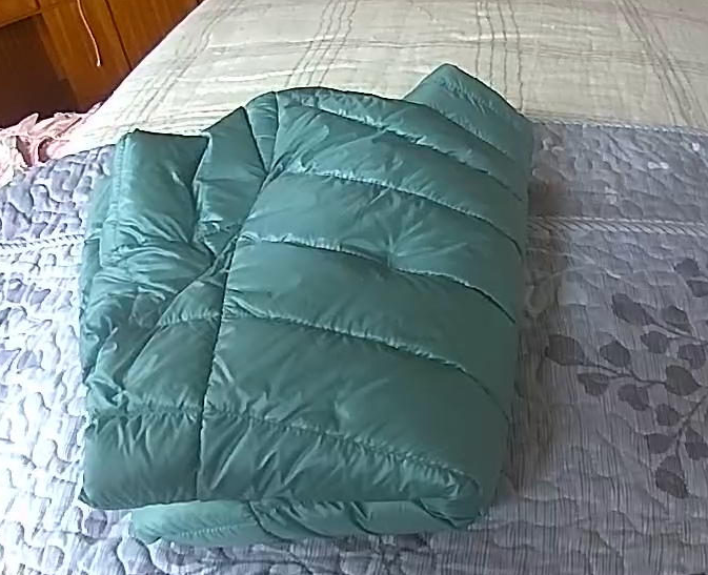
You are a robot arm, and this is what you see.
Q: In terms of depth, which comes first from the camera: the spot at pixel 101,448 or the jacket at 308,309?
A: Going with the spot at pixel 101,448.
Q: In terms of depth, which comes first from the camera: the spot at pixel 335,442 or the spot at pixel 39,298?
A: Going with the spot at pixel 335,442.
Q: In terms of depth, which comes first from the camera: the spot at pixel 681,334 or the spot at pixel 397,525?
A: Going with the spot at pixel 397,525.
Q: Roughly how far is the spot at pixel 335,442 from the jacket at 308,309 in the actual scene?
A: Just about 55 millimetres.
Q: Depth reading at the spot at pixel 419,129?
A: It's 342 millimetres away.
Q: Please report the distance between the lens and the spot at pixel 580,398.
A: Roughly 297 millimetres.
